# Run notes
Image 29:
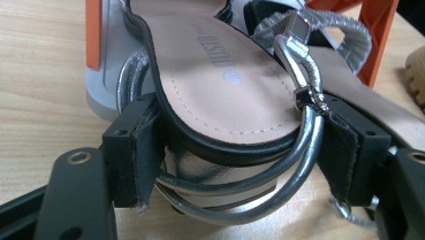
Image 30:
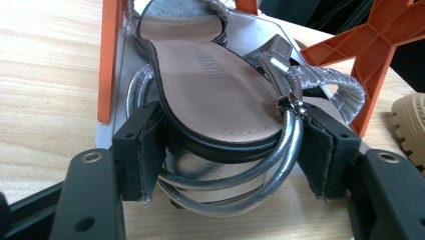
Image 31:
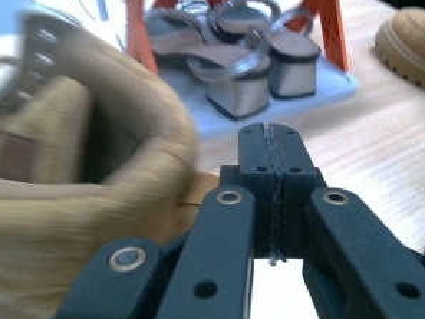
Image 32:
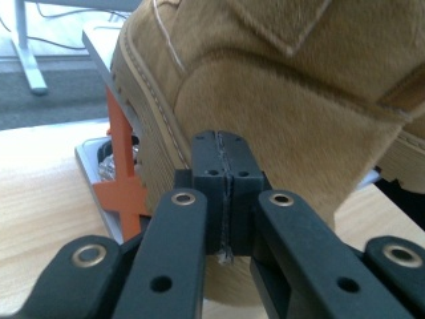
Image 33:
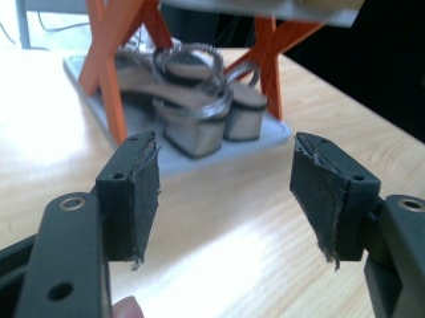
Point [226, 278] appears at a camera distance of 224 millimeters.
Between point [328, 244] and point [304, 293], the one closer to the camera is point [328, 244].
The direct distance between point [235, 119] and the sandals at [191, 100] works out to 65 millimeters.
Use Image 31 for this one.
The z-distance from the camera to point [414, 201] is 258 millimeters.
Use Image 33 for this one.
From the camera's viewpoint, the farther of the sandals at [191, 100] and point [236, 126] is point [236, 126].
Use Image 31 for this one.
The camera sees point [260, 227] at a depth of 87 millimeters.
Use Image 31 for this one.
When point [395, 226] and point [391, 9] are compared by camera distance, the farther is point [391, 9].
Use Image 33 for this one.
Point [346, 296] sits 241 millimeters from the camera.
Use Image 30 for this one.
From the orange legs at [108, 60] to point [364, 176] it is 131 millimeters.
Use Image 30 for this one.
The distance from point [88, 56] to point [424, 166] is 354 millimeters.
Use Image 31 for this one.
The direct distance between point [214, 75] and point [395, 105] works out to 234 millimeters.
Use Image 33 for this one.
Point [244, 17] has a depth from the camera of 1667 millimeters.
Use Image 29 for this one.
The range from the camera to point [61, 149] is 127 millimeters.
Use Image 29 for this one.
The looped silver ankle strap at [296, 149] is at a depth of 80 millimeters.
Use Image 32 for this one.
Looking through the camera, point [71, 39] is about 1689 millimeters away.
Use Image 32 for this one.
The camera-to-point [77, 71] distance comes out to 1513 millimeters.
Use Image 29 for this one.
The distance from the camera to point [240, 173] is 86 millimeters.
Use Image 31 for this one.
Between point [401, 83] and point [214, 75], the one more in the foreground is point [214, 75].
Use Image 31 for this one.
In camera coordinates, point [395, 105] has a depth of 351 millimeters.
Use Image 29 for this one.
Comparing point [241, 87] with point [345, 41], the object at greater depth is point [345, 41].
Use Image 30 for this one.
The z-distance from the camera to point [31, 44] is 167 millimeters.
